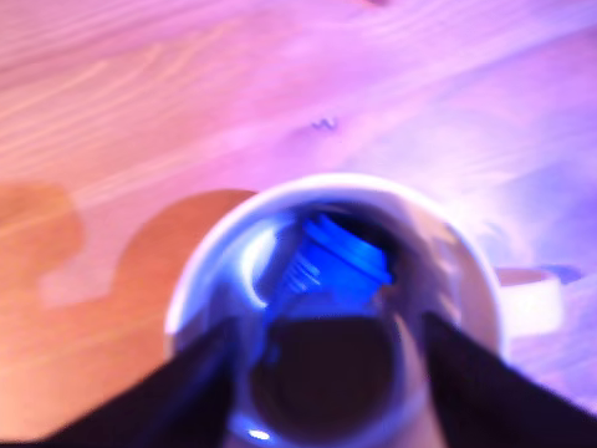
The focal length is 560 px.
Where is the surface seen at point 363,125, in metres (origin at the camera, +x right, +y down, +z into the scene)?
(0.025, -0.038, 0.214)

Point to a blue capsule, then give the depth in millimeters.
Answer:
(332, 259), 175 millimeters

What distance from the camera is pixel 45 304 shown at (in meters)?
0.205

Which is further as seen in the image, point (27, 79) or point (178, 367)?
point (27, 79)

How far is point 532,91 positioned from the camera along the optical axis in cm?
22.0

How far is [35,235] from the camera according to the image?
20.5 cm

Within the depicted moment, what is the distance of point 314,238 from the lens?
177 millimetres

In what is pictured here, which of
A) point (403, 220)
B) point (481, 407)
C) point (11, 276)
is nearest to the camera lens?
point (481, 407)

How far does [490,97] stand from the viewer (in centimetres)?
21.8

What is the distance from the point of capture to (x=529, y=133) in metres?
0.220

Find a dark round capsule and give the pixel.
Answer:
[320, 383]

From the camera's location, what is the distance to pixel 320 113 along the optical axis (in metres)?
0.213

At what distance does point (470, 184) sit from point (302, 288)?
84 mm

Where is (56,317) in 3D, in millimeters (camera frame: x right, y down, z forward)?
(-87, 34, 205)

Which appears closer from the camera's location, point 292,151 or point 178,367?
point 178,367

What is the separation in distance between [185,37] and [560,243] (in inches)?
6.49

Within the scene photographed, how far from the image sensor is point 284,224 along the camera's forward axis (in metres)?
0.202

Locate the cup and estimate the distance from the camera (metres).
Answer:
(469, 278), 0.142 metres

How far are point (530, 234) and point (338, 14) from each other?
0.114 meters

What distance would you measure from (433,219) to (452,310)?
3.1cm
